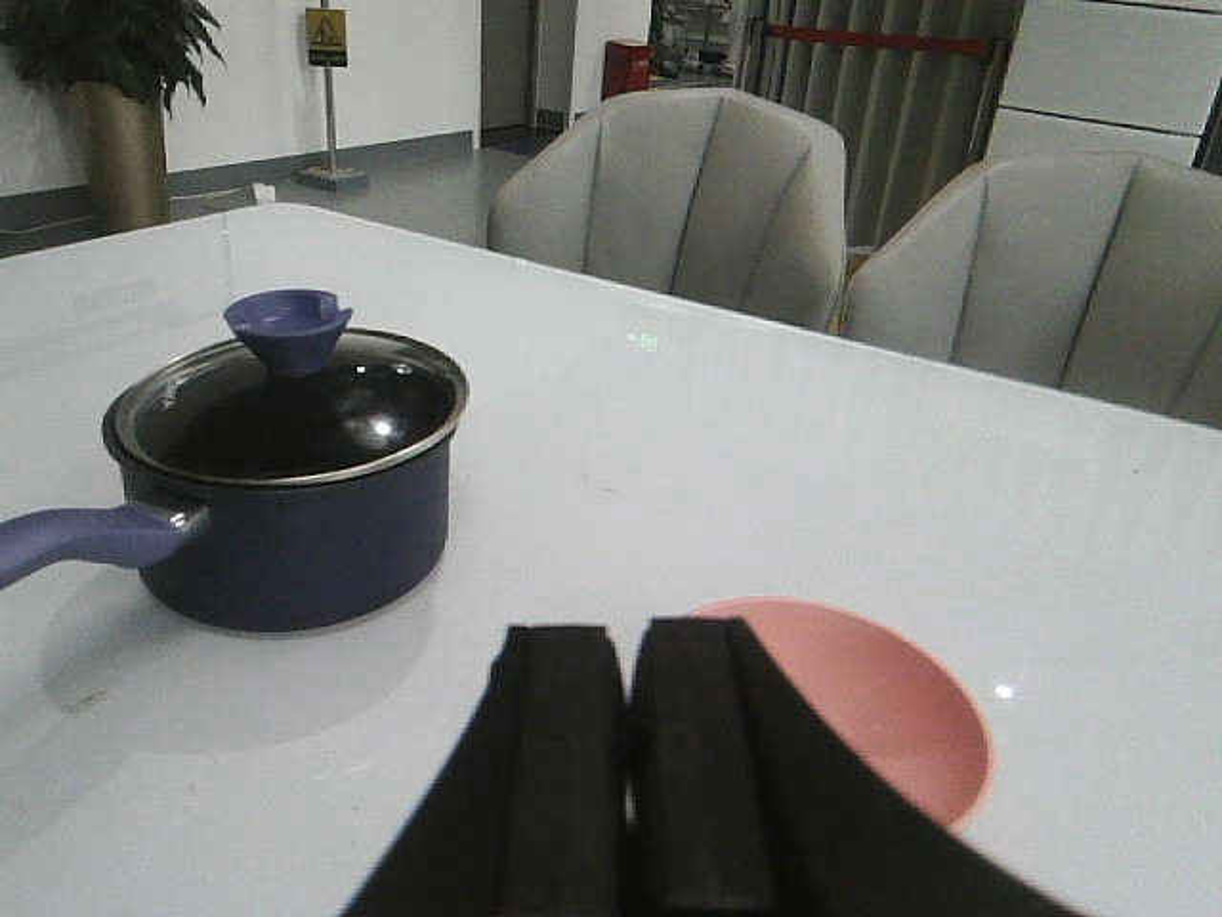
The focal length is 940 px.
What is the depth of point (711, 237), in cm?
123.9
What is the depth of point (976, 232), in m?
1.087
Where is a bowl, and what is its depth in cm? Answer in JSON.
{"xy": [879, 705], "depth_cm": 39.7}
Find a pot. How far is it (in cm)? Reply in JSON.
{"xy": [308, 545], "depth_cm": 42.4}
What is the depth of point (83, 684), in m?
0.420
